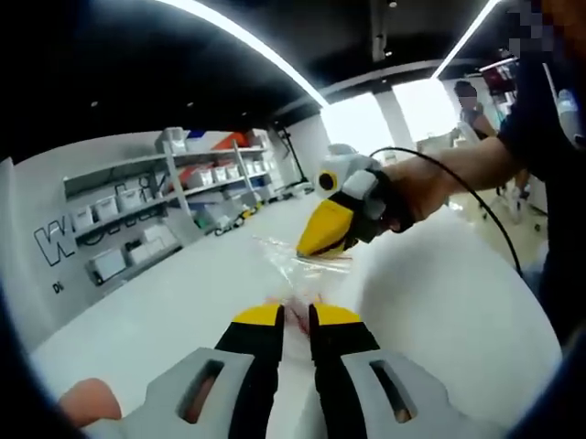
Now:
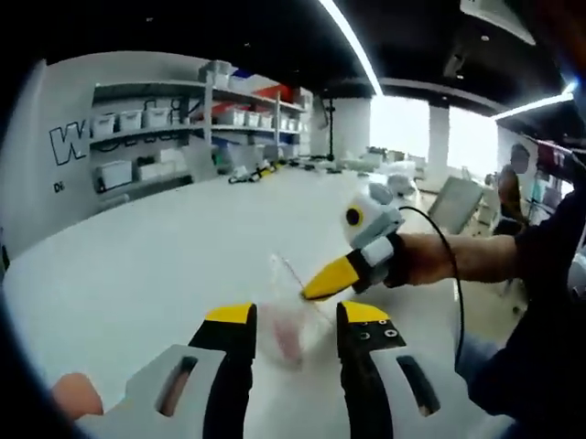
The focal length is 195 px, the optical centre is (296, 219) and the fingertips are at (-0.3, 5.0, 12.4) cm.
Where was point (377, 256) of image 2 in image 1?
[361, 188]
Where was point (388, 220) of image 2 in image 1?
[360, 165]
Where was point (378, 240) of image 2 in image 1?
[355, 174]
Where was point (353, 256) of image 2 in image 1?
[337, 197]
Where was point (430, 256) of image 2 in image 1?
[420, 178]
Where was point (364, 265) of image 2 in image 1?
[353, 201]
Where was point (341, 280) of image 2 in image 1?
[336, 220]
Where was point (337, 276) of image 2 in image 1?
[329, 217]
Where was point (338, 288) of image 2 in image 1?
[340, 232]
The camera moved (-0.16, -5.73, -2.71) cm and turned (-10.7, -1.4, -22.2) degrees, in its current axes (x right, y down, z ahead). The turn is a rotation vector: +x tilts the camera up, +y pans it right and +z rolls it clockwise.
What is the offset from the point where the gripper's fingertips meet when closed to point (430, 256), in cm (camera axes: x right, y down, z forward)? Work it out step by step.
Same point in image 1: (420, 178)
Lens distortion: too large to triangulate
Estimated depth ≈ 17.2 cm
Right of the camera ≈ 14.6 cm
Down from the camera ≈ 4.0 cm
Offset = (right, down, depth) − fingertips = (14.6, 4.0, 17.2) − (-0.3, 5.0, 12.4) = (14.9, -1.0, 4.8) cm
If I closed now, would that point be between the fingertips? no
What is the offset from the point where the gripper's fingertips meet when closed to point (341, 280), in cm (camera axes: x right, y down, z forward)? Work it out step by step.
Same point in image 1: (336, 220)
Lens distortion: small
Without the rotation = (336, 220) rotated by (10.7, 1.4, 22.2) degrees = (345, 200)
Parallax in y = 200 − 280 = -80 px
Pixels from centre = 200 − 219 = -19 px
Depth = (focal length × move down − pixels from centre × move ahead) / parallax = (195 × (-5.73) − (-19) × (-2.71)) / (-80) = (-1117.35 − 51.49) / (-80) = -1168.84 / (-80) = 14.6 cm
Right of the camera ≈ 3.5 cm
Down from the camera ≈ 4.8 cm
Offset = (right, down, depth) − fingertips = (3.5, 4.8, 14.6) − (-0.3, 5.0, 12.4) = (3.8, -0.2, 2.2) cm
If I closed now, would that point be between the fingertips? no
